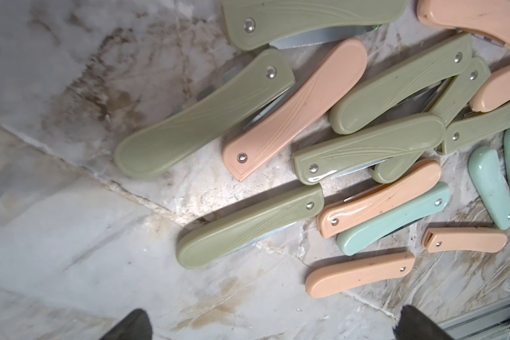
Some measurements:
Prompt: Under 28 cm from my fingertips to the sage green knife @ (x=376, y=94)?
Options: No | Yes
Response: Yes

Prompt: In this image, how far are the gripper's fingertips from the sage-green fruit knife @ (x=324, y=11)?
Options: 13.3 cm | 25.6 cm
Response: 13.3 cm

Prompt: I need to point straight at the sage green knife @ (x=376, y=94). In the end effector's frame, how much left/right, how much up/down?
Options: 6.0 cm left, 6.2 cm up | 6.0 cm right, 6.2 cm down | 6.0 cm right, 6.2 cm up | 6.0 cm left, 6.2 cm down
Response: 6.0 cm right, 6.2 cm up

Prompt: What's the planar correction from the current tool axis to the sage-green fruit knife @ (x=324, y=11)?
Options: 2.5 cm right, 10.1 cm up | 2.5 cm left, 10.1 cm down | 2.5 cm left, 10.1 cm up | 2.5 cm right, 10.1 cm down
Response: 2.5 cm right, 10.1 cm up

